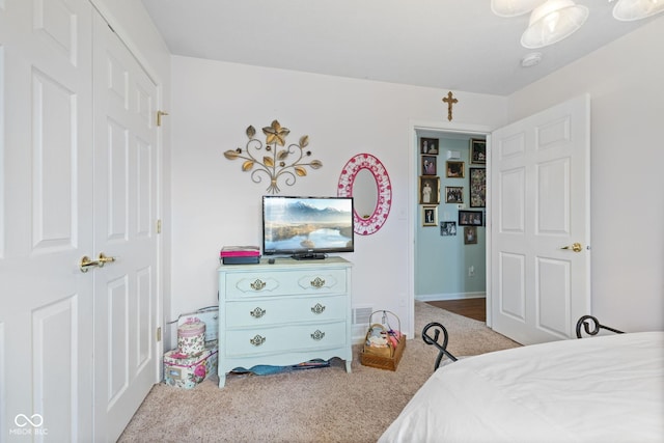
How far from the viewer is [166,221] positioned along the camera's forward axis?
2115 millimetres

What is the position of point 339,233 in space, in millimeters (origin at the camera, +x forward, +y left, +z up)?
(2309, -63, -101)

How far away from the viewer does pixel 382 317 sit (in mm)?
2660

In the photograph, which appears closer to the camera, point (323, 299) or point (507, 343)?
point (323, 299)

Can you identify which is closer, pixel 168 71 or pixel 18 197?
pixel 18 197

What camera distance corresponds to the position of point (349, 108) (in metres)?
2.59

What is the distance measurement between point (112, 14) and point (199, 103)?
931 mm

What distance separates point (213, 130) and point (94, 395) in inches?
73.0

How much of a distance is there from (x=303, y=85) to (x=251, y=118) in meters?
0.55

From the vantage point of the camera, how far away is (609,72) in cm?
206

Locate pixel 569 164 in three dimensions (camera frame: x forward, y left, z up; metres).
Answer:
(2.16, -1.81, 0.44)

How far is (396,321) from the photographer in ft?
8.84

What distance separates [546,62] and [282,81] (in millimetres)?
2188

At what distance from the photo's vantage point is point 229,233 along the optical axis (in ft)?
7.69

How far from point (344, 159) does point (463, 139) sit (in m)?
2.46

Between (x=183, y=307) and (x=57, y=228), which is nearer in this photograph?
(x=57, y=228)

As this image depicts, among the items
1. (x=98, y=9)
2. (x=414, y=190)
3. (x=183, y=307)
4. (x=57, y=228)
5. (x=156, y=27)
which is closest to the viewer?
(x=57, y=228)

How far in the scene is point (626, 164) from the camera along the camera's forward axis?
6.42 ft

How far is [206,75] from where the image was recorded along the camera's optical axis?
90.6 inches

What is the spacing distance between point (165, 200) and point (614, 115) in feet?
10.8

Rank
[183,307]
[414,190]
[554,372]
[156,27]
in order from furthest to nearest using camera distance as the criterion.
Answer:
[414,190], [183,307], [156,27], [554,372]

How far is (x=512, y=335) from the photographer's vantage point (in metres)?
2.68

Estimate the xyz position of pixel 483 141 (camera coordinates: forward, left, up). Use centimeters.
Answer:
(420, -225, 118)
